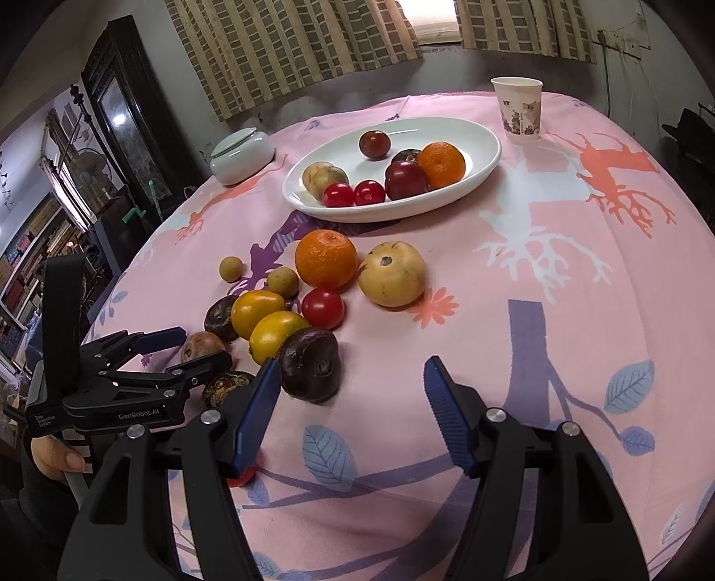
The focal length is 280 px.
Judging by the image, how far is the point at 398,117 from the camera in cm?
42.0

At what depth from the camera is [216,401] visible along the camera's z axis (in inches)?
5.82

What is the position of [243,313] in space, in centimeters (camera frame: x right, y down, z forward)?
(-7.8, 1.5, 18.3)

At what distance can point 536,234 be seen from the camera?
0.585 ft

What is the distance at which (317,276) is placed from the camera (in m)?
0.193

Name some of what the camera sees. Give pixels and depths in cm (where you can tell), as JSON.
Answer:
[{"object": "pale yellow fruit", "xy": [392, 274], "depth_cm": 16.7}, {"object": "red fruit", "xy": [244, 478]}, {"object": "paper cup", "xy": [519, 107], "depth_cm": 24.1}, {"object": "dark purple fruit", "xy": [311, 364], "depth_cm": 14.2}]

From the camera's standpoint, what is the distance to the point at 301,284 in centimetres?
22.5

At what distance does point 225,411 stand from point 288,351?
0.202 ft

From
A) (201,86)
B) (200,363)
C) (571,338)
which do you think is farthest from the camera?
(201,86)

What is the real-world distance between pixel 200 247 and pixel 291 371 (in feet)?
0.994

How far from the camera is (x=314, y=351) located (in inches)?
5.67

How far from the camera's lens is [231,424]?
2.90 inches

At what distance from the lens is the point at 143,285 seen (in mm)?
347

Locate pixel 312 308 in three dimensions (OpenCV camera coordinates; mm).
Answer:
(-28, 11, 181)

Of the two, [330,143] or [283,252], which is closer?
[283,252]

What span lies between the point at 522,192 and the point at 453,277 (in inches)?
5.03

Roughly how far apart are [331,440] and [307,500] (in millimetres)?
39
